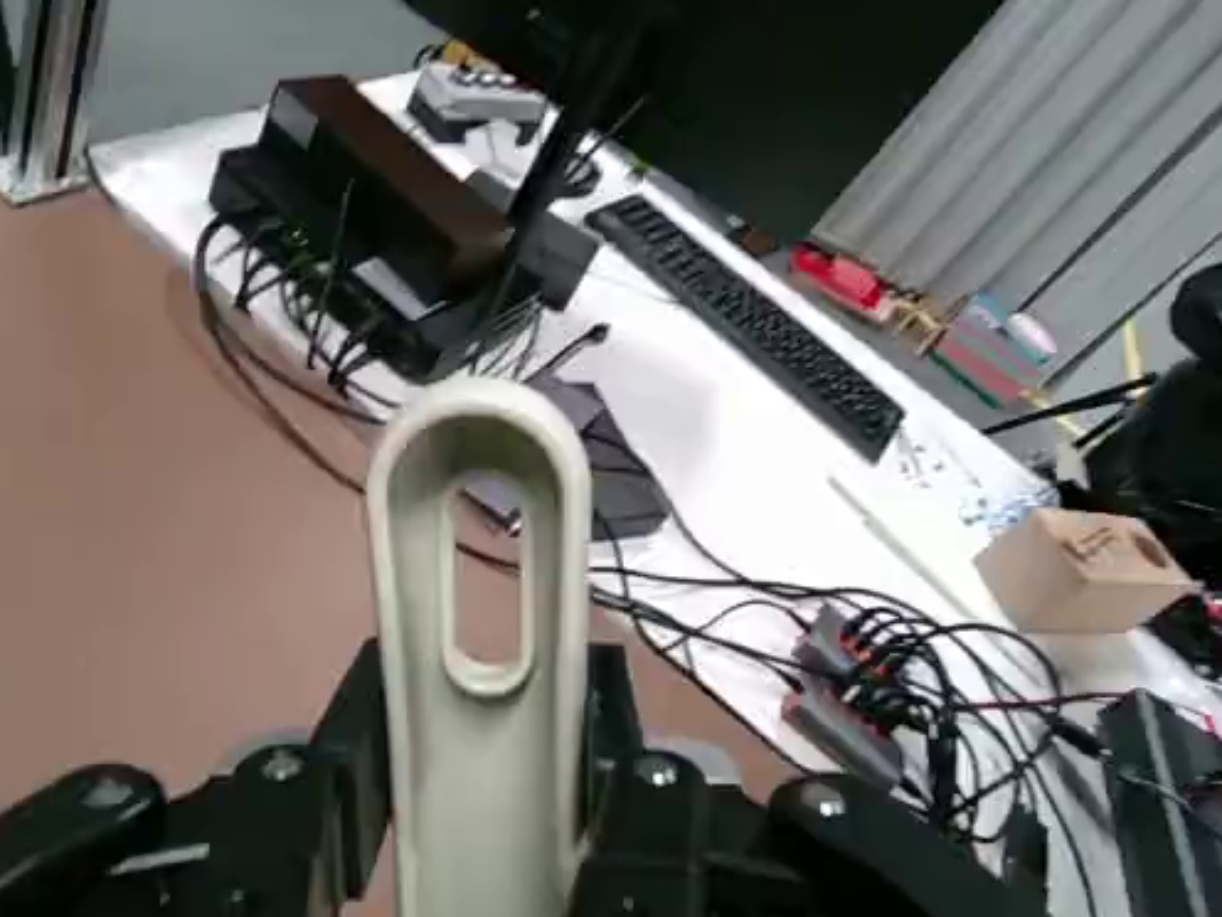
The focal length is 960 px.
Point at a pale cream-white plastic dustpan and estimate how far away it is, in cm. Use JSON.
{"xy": [486, 733], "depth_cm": 14.5}
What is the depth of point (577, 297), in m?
1.03
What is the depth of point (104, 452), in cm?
61.6
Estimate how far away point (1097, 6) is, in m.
2.99
